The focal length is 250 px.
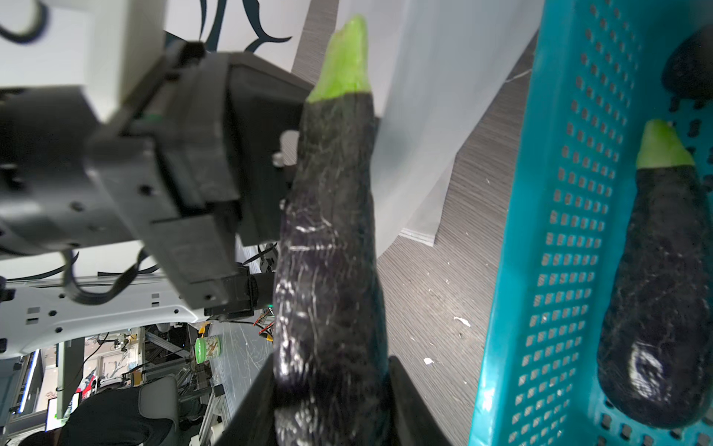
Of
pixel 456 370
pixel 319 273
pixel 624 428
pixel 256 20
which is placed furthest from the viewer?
pixel 256 20

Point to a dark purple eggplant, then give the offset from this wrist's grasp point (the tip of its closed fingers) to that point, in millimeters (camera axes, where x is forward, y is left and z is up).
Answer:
(331, 231), offset (-27, 4, 49)

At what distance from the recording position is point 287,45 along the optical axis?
549 mm

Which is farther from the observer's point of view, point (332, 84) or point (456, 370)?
point (456, 370)

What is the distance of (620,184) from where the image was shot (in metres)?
0.17

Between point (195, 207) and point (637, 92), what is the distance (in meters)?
0.26

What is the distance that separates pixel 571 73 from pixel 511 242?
3.13 inches

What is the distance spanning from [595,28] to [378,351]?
0.18m

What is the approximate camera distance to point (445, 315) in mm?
259

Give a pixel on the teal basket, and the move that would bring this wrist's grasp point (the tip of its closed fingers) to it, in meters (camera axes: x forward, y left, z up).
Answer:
[541,270], offset (0.035, -0.103, 0.029)

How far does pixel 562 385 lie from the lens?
0.543 ft

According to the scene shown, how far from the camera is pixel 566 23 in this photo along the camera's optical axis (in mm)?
115

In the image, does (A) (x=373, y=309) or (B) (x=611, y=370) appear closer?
(A) (x=373, y=309)

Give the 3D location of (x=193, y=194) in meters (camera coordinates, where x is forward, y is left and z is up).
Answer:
(0.065, 0.039, 0.007)

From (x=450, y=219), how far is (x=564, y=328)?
12.5 centimetres

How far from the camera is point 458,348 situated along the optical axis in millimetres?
247

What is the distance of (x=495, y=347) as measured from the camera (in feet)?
0.43

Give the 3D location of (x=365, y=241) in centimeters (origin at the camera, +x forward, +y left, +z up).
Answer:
(7.0, -0.6, -0.4)

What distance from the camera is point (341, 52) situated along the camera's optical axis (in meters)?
0.08
